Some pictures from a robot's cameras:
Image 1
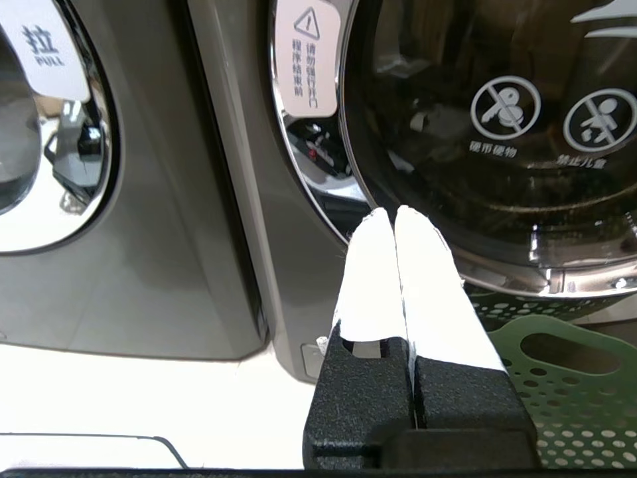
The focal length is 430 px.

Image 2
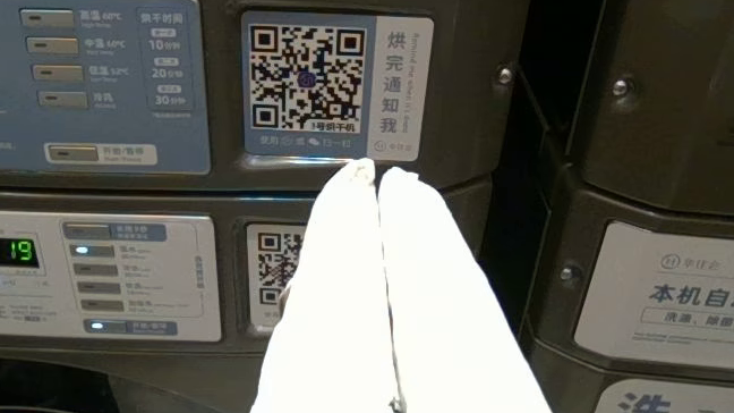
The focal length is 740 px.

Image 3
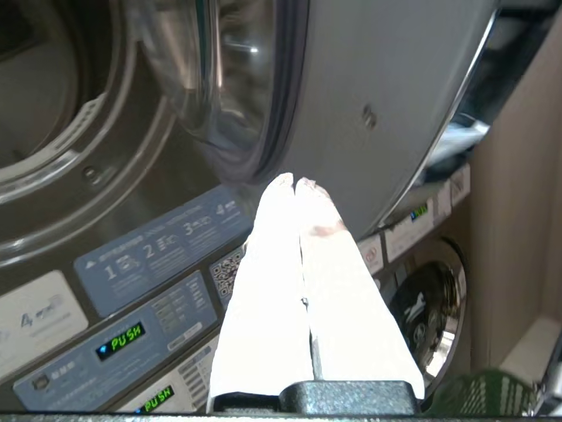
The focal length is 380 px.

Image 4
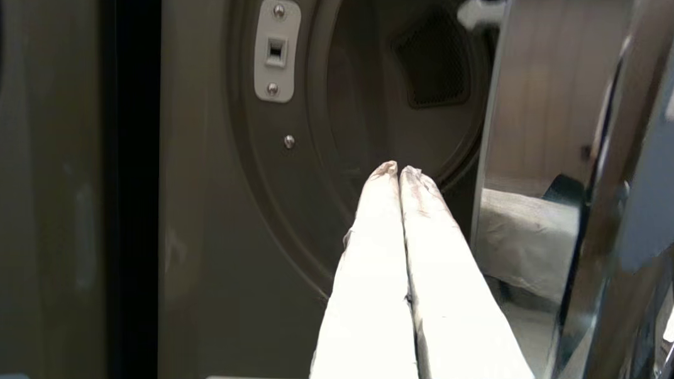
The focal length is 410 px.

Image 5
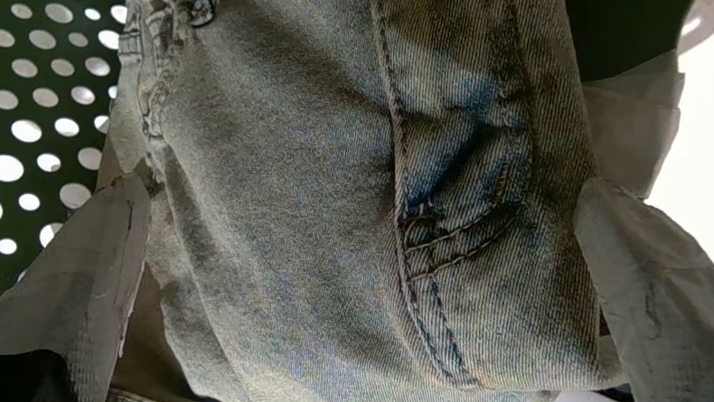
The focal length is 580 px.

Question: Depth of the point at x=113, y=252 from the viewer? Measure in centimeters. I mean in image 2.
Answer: Approx. 45.6 centimeters

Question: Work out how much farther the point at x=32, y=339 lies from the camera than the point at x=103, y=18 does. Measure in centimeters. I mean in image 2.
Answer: Approx. 12.5 centimeters

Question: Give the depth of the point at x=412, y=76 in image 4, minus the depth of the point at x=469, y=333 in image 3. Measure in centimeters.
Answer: -104.7 centimeters

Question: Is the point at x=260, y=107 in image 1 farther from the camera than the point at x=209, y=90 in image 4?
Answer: Yep

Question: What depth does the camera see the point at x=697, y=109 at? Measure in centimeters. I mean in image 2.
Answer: Approx. 41.4 centimeters

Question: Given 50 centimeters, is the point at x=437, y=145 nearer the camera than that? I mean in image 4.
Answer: Yep

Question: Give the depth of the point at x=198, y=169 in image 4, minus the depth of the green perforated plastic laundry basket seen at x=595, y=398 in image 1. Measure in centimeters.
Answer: -12.4 centimeters

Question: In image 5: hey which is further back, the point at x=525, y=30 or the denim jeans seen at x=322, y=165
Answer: The denim jeans seen at x=322, y=165

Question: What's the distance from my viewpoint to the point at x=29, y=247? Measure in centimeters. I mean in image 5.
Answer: Approx. 31.5 centimeters

